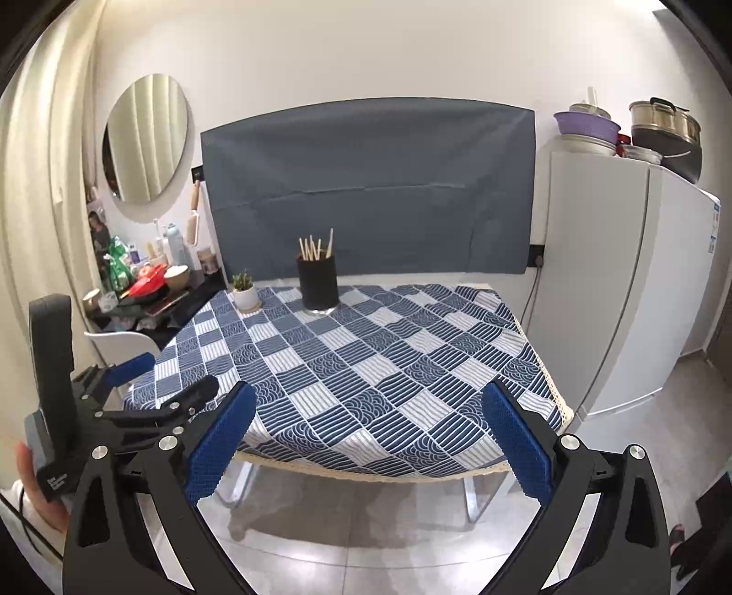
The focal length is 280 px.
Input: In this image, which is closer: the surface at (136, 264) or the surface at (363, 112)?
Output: the surface at (363, 112)
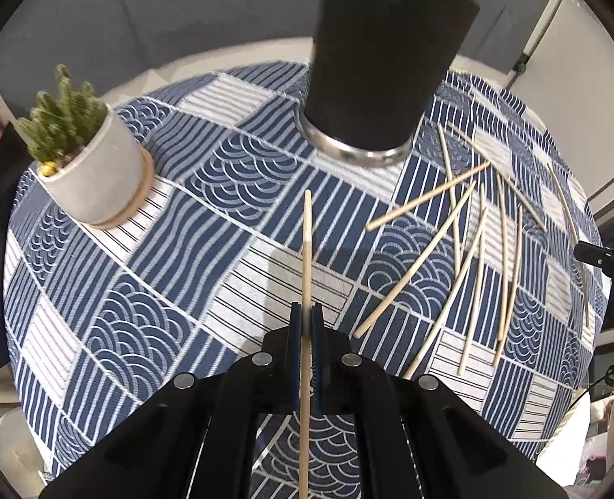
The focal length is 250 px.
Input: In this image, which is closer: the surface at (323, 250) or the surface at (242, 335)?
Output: the surface at (242, 335)
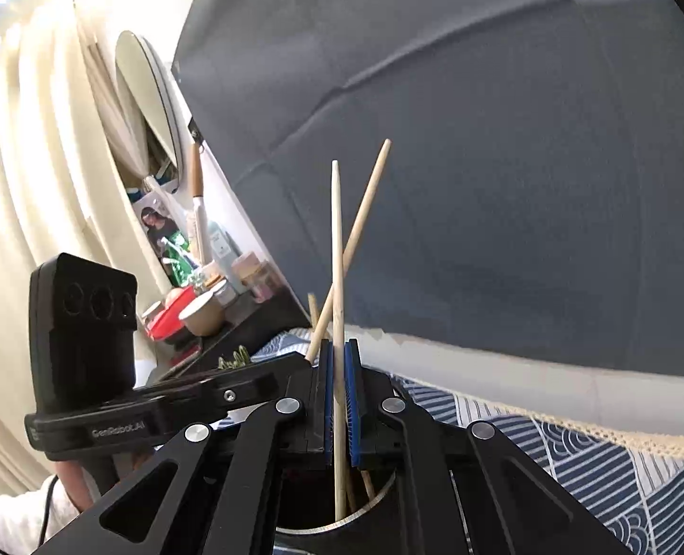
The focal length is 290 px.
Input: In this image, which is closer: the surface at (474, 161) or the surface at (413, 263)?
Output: the surface at (474, 161)
